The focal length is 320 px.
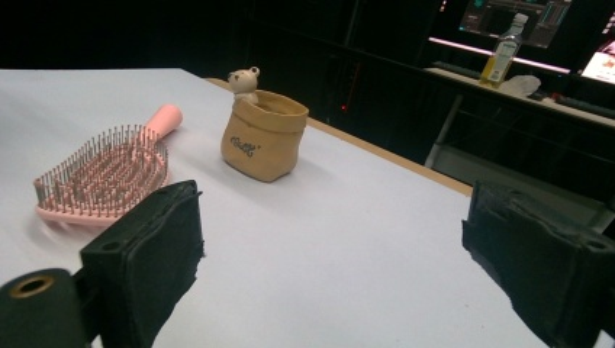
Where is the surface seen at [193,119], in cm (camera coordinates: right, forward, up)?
(-15.9, 44.3, 7.7)

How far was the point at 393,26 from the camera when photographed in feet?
5.647

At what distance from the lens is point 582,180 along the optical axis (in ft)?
4.640

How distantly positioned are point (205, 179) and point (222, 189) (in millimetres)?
23

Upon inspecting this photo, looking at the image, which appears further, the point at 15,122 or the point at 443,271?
the point at 15,122

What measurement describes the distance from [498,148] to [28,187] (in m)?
1.772

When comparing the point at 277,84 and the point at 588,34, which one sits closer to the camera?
the point at 588,34

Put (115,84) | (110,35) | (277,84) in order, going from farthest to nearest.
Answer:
1. (277,84)
2. (110,35)
3. (115,84)

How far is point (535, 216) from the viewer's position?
68 mm

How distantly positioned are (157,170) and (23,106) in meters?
0.216

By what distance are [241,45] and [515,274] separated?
1560 mm

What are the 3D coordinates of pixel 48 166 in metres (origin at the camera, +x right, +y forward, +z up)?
(-0.226, 0.274, 0.007)

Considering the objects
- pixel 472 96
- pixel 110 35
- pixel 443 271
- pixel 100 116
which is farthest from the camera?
pixel 110 35

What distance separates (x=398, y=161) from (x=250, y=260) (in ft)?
1.230

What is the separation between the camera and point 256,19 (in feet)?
4.578

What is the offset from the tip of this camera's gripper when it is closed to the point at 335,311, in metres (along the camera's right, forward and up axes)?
(0.010, 0.095, -0.084)

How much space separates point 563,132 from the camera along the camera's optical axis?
142.2 centimetres

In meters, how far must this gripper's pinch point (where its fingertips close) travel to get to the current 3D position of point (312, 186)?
0.237

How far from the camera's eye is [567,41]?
1253mm

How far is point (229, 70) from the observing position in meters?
1.473

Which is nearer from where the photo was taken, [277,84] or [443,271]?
[443,271]

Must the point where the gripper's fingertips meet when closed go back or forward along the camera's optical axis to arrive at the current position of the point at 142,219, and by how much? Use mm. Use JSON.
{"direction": "back", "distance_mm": 44}

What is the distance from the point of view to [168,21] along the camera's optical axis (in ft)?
4.221

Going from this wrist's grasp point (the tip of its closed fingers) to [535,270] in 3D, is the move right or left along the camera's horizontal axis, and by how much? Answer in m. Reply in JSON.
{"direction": "right", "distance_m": 0.040}

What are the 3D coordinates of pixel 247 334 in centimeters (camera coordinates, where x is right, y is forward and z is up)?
(-3.4, 18.0, -9.2)

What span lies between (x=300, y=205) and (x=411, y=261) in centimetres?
11.3

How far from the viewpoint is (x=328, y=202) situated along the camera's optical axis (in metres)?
0.328
